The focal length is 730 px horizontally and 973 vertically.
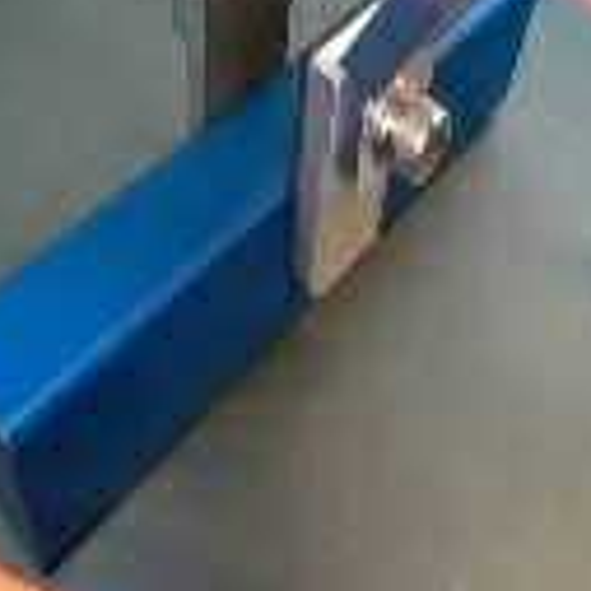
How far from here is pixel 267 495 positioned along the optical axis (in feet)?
0.459

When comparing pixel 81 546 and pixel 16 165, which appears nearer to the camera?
pixel 81 546

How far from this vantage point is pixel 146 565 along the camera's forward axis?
0.130 metres

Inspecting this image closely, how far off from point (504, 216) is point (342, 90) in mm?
76

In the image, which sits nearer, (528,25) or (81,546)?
(81,546)

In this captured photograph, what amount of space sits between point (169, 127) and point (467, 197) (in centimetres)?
7.7

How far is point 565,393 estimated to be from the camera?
16.0 centimetres

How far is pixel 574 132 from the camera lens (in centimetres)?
20.6

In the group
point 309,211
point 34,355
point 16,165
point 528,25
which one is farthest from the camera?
point 528,25

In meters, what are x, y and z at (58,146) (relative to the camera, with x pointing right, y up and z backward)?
(-0.061, 0.029, -0.183)

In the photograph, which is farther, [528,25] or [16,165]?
[528,25]

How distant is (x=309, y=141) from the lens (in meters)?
0.136

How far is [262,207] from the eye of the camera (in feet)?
0.485

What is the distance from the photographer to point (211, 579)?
5.12 inches

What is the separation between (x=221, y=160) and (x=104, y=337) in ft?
0.133

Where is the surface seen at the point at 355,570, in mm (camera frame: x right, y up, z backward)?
(11, -38, -134)

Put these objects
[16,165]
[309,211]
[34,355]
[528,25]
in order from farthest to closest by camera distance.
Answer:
[528,25] > [16,165] > [309,211] > [34,355]

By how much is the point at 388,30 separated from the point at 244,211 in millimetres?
40

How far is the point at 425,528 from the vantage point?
140 mm

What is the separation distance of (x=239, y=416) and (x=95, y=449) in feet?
0.099

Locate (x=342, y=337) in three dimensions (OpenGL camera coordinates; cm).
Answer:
(1.0, -0.7, -16.2)

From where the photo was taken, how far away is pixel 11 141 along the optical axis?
183 mm

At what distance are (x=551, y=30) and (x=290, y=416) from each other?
13.7cm
